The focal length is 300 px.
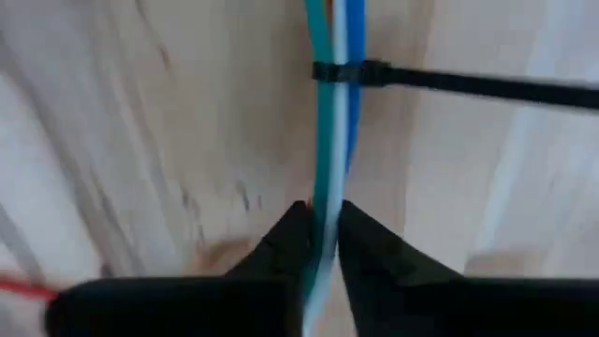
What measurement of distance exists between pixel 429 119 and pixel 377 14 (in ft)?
0.135

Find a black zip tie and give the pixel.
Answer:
[338, 72]

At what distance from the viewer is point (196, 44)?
0.296 feet

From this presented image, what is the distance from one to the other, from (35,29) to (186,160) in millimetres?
56

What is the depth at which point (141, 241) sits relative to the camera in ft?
0.398

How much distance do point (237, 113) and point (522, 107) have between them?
10.3cm

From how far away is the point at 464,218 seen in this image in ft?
0.431

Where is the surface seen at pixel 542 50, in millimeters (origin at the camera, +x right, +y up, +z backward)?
(82, 40, -100)

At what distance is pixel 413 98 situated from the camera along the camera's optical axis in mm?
104

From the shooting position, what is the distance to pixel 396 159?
11.5 cm

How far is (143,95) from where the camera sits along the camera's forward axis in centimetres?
9.5

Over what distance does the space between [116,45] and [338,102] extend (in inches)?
2.66

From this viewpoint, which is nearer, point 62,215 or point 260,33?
point 260,33

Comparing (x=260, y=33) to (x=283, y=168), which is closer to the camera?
(x=260, y=33)

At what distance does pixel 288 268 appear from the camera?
0.061m

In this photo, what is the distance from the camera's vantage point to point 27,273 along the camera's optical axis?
124 mm

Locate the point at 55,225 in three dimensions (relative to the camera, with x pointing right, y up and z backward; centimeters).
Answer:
(-9.3, -2.2, -11.4)
